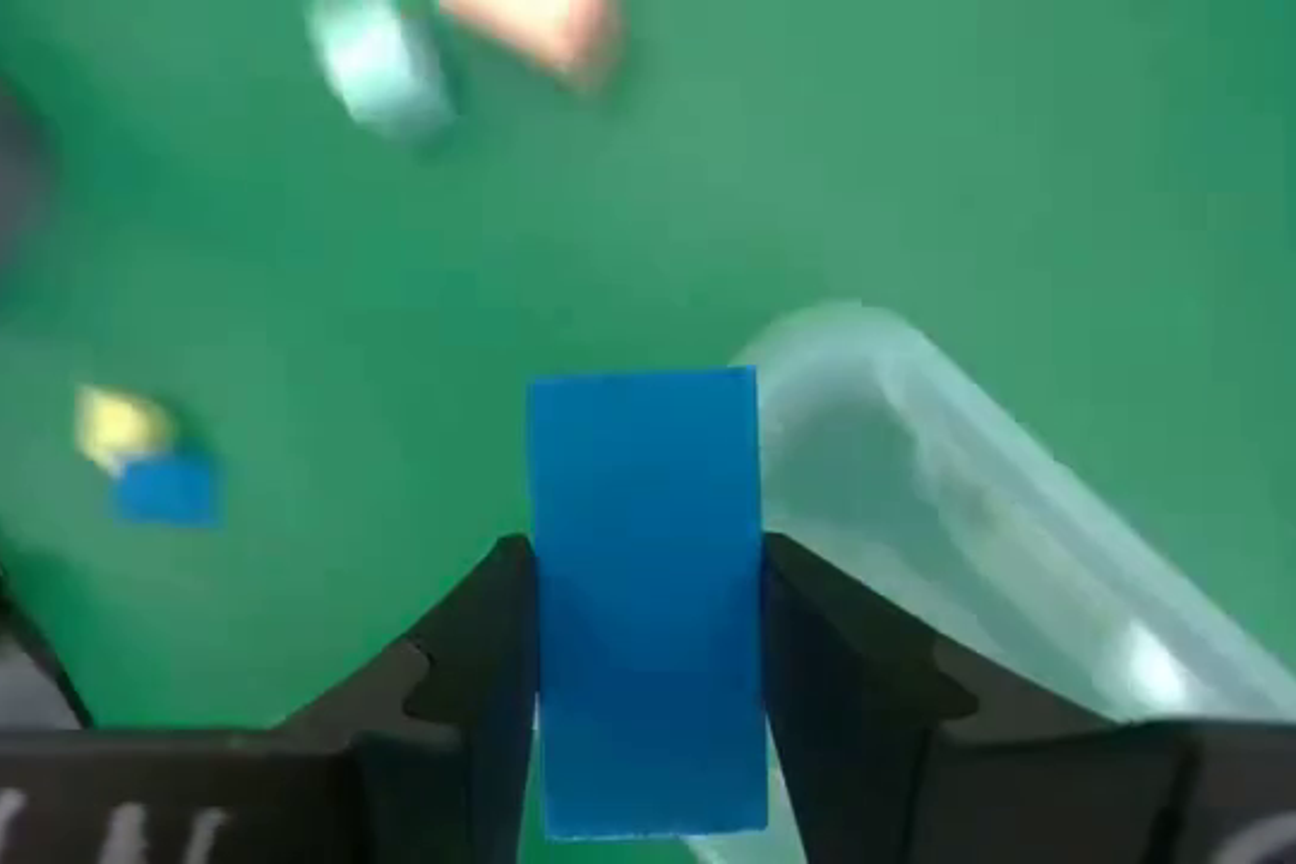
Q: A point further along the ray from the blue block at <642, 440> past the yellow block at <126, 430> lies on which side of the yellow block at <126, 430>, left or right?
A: left
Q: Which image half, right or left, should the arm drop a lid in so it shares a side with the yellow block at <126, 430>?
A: left
